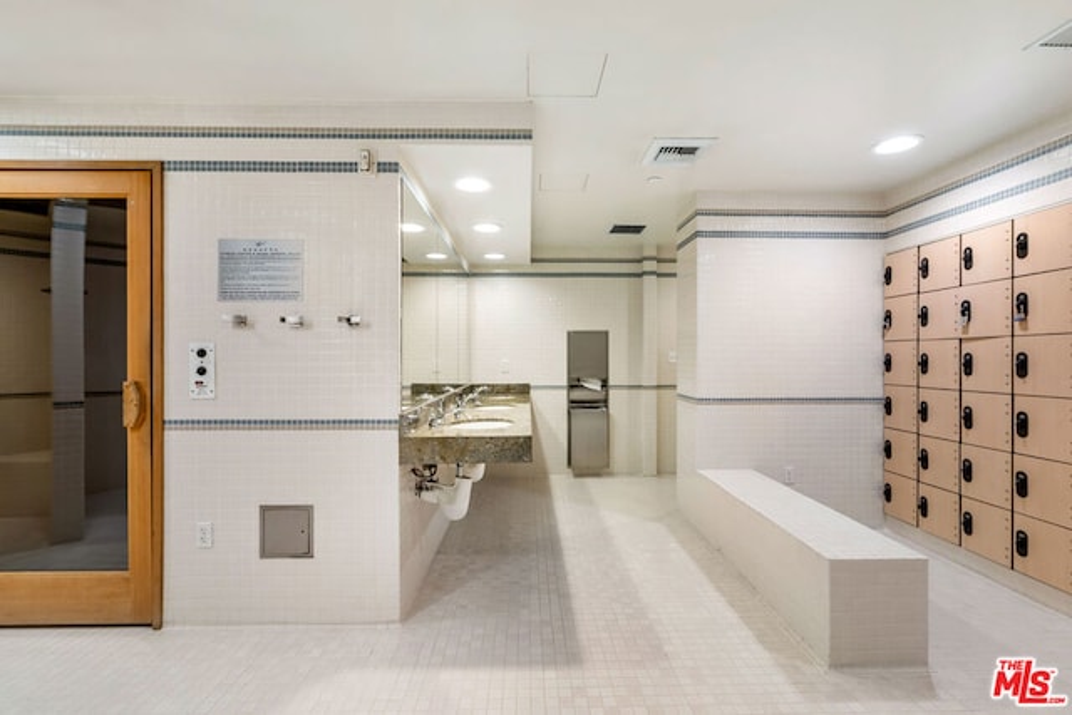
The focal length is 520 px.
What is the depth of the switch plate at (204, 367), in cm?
255.5
